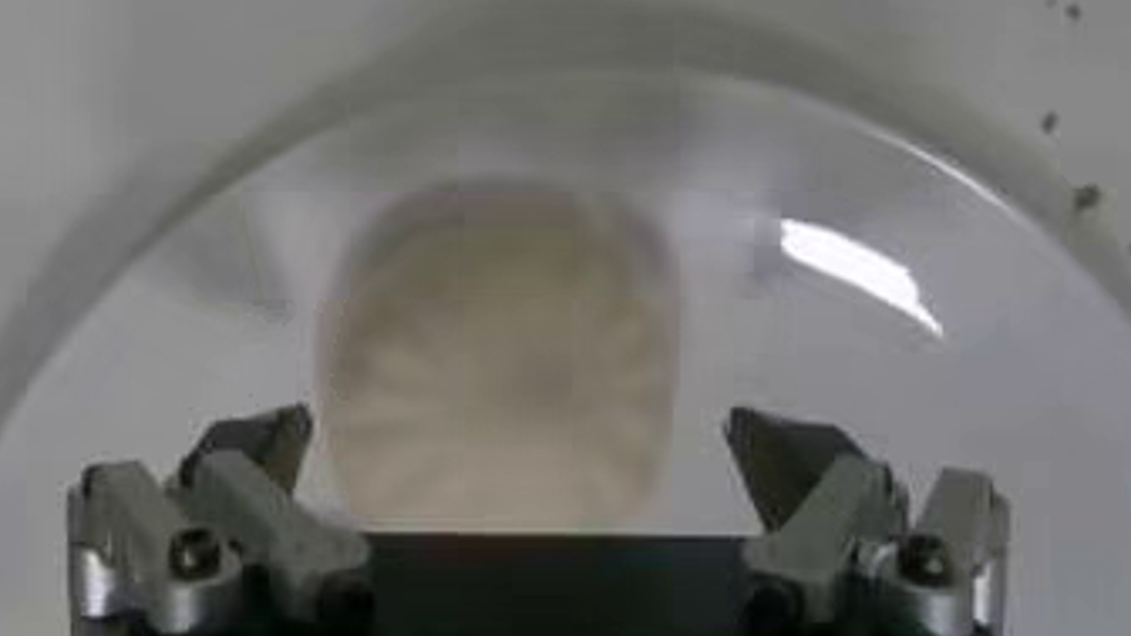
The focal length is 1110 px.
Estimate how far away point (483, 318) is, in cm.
26.2
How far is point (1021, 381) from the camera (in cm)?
27.1
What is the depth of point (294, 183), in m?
0.252
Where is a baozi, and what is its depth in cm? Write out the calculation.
Location: (496, 351)
Edge pixels: (318, 355), (674, 355)
Size in pixels = 674 - 318 = 356 px
Physical size ≈ 8.6 cm
Depth = focal length × physical size / size in pixels = 1110 × 8.6 / 356 = 26.8 cm
